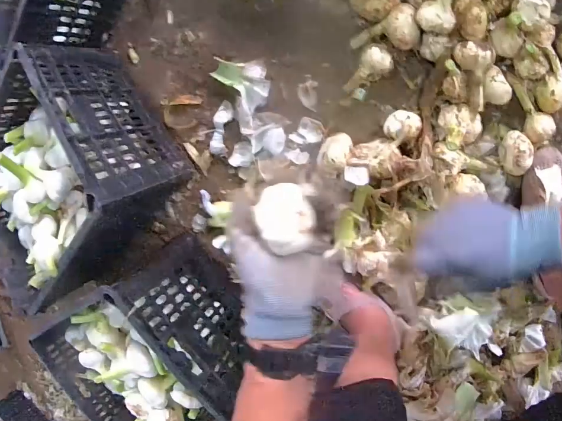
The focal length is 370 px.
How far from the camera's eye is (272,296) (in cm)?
34.1

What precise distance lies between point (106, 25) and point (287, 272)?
22.69 inches

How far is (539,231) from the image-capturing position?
254 mm

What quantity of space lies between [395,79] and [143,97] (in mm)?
435

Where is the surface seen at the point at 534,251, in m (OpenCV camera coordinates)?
(0.209, 0.043, 0.252)

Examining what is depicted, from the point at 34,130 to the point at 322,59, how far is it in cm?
48.4

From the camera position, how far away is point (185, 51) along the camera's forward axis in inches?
21.98

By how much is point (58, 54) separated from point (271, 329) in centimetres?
50.3

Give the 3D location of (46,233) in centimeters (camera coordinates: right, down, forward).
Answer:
(-38.2, 5.2, 50.7)

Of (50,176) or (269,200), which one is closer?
(269,200)

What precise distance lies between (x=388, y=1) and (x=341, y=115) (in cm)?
18.1

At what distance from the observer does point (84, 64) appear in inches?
20.18

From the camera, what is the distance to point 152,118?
0.605 m

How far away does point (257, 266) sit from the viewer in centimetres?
33.5

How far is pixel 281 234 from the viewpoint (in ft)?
1.039

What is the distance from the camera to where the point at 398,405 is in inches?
14.33

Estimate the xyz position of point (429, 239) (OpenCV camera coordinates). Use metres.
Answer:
(0.130, 0.028, 0.305)

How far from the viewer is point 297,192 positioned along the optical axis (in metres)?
0.333

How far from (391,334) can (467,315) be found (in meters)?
0.119
